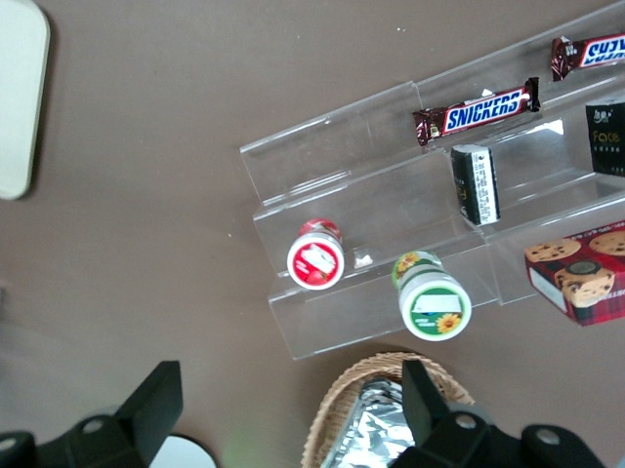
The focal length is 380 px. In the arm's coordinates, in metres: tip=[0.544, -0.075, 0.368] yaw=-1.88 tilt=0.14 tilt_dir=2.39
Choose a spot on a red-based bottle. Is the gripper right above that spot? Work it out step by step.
Red-based bottle: pixel (316, 260)
Where the gripper would land: (321, 233)
Offset right in the image ≈ -0.004 m
Offset up in the image ≈ -0.026 m
Image right, in the arm's axes = (cos(yaw), sin(yaw)) = (cos(-1.88), sin(-1.88)) = (-0.304, -0.953)
Image up, in the arm's axes = (-sin(yaw), cos(yaw)) = (0.953, -0.304)
Move = offset right · image right + offset up · image up = -0.004 · (-0.304, -0.953) + (-0.026) · (0.953, -0.304) = (-0.024, 0.012) m
Goal = tip + move = (0.544, -0.075) + (-0.024, 0.012) = (0.520, -0.063) m
Length of the move = √((-0.024)² + 0.012²) = 0.027 m
Lined up (within 0.02 m)? 0.027 ≥ 0.02, so no
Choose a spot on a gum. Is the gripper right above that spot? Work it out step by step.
Gum: pixel (434, 302)
Where the gripper would land: (321, 233)
Offset right in the image ≈ 0.092 m
Offset up in the image ≈ -0.040 m
Image right, in the arm's axes = (cos(yaw), sin(yaw)) = (cos(-1.88), sin(-1.88)) = (-0.304, -0.953)
Image up, in the arm's axes = (-sin(yaw), cos(yaw)) = (0.953, -0.304)
Move = offset right · image right + offset up · image up = 0.092 · (-0.304, -0.953) + (-0.040) · (0.953, -0.304) = (-0.066, -0.076) m
Goal = tip + move = (0.544, -0.075) + (-0.066, -0.076) = (0.478, -0.151) m
Length of the move = √((-0.066)² + (-0.076)²) = 0.101 m
Lined up (within 0.02 m)? 0.101 ≥ 0.02, so no
